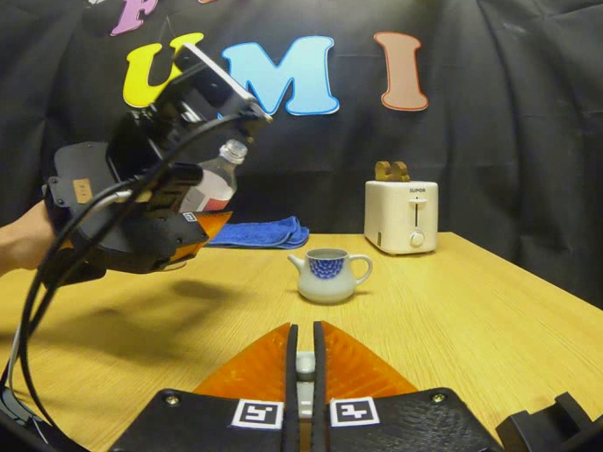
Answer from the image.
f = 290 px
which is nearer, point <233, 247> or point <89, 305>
Point <89, 305>.
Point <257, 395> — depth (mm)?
About 82 mm.
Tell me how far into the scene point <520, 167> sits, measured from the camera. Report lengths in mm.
About 584 mm.
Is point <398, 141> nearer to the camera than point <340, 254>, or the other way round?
Point <340, 254>.
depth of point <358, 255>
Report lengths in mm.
About 384 mm.
